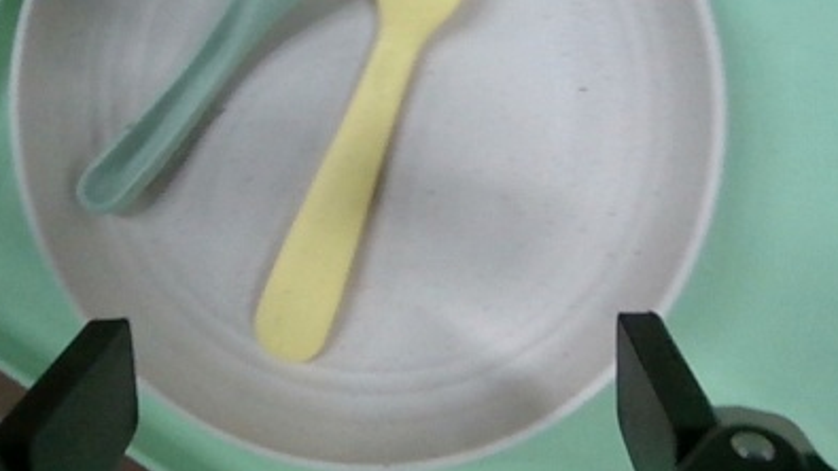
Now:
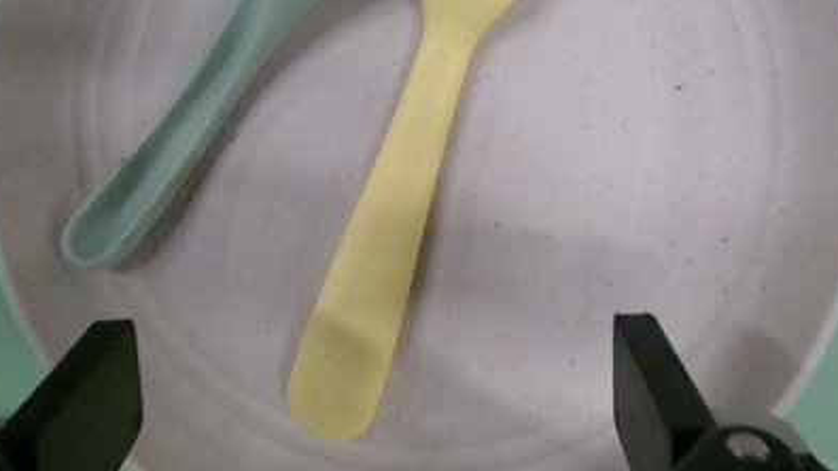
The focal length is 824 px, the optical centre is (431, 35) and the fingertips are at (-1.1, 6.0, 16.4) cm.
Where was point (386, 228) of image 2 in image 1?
[341, 192]
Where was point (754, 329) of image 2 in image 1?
[628, 284]
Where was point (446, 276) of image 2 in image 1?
[388, 233]
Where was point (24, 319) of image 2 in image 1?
[44, 248]
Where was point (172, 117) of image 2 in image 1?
[172, 94]
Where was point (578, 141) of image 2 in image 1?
[500, 128]
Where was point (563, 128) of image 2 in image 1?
[488, 117]
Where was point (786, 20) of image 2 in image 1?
[666, 40]
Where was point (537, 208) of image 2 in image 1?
[465, 181]
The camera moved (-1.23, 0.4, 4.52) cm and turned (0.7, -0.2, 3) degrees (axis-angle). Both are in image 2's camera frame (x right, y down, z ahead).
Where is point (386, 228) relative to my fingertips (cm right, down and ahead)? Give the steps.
Same point in image 1: (341, 192)
Lens distortion: small
With the camera's turn undone = (341, 192) rotated by (-0.7, 0.2, -3) degrees = (352, 207)
Shift in x = 352 - 386 = -34 px
Pixels from centre = 352 - 431 = -79 px
Depth = (focal length × move right - pixels from centre × move ahead) / shift = (824 × (-1.23) - (-79) × 4.52) / (-34) = (-1013.52 - (-357.08)) / (-34) = -656.44 / (-34) = 19.3 cm
Right of the camera = (x - centre x) × depth / focal length = (386 - 431) × 19.3 / 824 = -1.1 cm
Down from the camera = (y - centre y) × depth / focal length = (228 - 35) × 19.3 / 824 = 4.5 cm
From the fingertips = (right, down, depth) - fingertips = (-1.1, 4.5, 19.3) - (-1.1, 6.0, 16.4) = (0.0, -1.5, 2.9) cm
If I closed now, would that point be between the fingertips? no
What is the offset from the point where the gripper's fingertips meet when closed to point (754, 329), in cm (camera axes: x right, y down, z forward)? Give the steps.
Same point in image 1: (628, 284)
Lens distortion: small
With the camera's turn undone = (628, 284) rotated by (-0.7, 0.2, -3) degrees = (645, 284)
Shift in x = 645 - 754 = -109 px
Pixels from centre = 645 - 431 = 214 px
Depth = (focal length × move right - pixels from centre × move ahead) / shift = (824 × (-1.23) - 214 × 4.52) / (-109) = (-1013.52 - 967.28) / (-109) = -1980.8 / (-109) = 18.2 cm
Right of the camera = (x - centre x) × depth / focal length = (754 - 431) × 18.2 / 824 = 7.1 cm
Down from the camera = (y - centre y) × depth / focal length = (329 - 35) × 18.2 / 824 = 6.5 cm
From the fingertips = (right, down, depth) - fingertips = (7.1, 6.5, 18.2) - (-1.1, 6.0, 16.4) = (8.2, 0.5, 1.8) cm
If I closed now, would that point be between the fingertips? no
